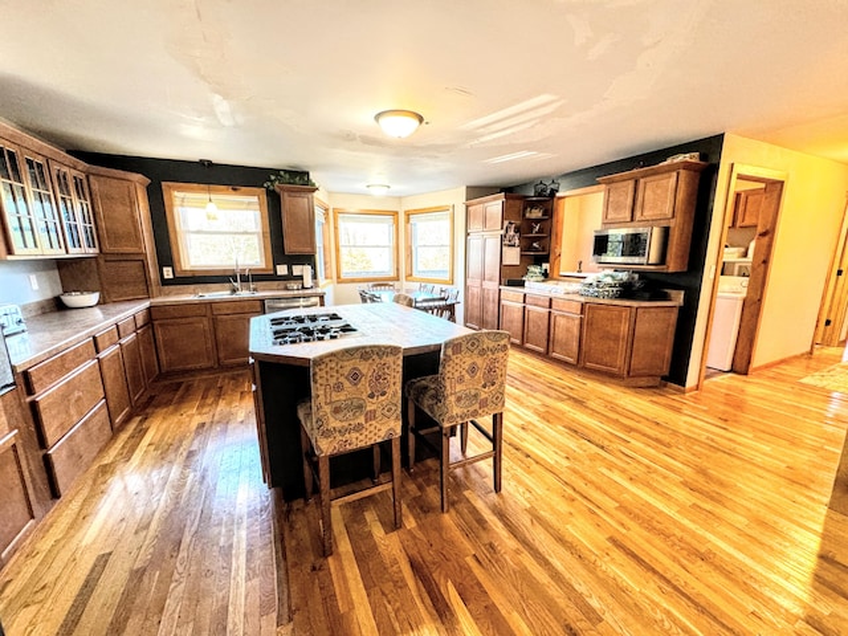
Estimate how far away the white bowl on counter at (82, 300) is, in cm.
314.6
